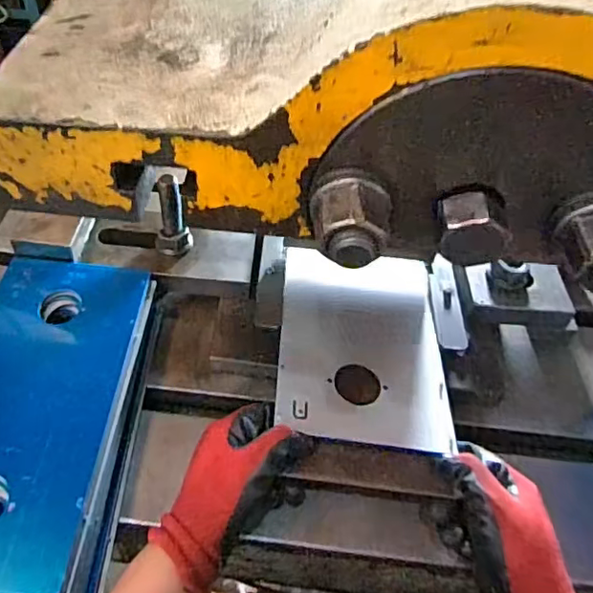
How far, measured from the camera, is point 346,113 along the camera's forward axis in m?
0.222

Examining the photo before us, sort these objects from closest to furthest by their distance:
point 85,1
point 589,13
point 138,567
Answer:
point 589,13
point 85,1
point 138,567

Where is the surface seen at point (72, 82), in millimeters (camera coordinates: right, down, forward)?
(-111, -105, 246)

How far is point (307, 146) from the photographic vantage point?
236 millimetres

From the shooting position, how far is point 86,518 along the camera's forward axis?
435mm

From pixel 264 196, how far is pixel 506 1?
129 mm

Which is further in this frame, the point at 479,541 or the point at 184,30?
the point at 479,541

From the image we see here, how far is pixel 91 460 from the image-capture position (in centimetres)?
45.0

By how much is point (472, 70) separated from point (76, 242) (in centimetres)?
45.9

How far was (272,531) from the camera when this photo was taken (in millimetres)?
492

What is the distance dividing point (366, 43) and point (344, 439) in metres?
0.345

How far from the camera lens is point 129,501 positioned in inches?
19.31

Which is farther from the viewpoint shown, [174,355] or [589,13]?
[174,355]

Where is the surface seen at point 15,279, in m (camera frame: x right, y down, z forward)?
(-0.280, -0.018, 0.525)

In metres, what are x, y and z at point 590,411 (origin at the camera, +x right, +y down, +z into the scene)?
(0.278, 0.101, 0.594)

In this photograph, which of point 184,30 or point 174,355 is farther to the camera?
point 174,355

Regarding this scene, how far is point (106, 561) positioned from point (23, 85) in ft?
1.240

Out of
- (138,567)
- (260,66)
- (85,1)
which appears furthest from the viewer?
(138,567)

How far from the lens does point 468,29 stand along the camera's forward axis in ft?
0.630

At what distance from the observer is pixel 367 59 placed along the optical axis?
20.2 cm

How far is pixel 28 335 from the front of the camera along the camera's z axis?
505 millimetres

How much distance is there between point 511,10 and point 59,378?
0.446 meters

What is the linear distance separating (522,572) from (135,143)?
37.4 centimetres
